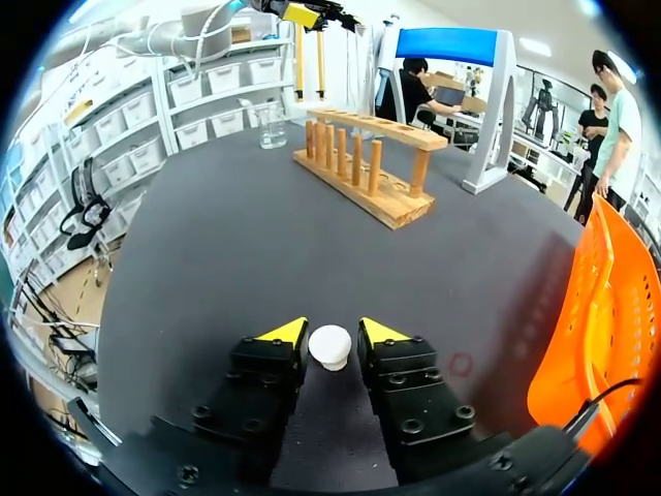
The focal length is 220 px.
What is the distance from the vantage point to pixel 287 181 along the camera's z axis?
0.294 metres

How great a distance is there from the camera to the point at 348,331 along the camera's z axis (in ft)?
0.429

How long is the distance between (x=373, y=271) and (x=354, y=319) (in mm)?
45

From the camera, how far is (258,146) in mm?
453

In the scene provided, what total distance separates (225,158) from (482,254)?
48.9cm

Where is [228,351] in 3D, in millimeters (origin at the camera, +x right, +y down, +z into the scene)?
(-70, 73, 118)

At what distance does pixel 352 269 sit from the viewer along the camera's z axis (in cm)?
17.0

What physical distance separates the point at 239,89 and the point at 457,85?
336.6 centimetres

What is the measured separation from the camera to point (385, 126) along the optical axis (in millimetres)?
198

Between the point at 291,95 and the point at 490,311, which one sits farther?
the point at 291,95

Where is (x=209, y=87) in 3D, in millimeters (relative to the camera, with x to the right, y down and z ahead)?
(-1047, -1283, 1248)

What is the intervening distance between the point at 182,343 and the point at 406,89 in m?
1.789

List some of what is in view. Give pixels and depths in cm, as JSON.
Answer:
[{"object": "table", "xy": [228, 238], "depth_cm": 20.4}, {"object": "white stopper", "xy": [331, 348], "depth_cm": 9.7}]

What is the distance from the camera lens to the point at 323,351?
0.317ft

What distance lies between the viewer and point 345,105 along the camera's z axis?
7.632 ft

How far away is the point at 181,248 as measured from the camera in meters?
0.194

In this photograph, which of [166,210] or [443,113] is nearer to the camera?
[166,210]

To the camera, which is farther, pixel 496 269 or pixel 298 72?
pixel 298 72
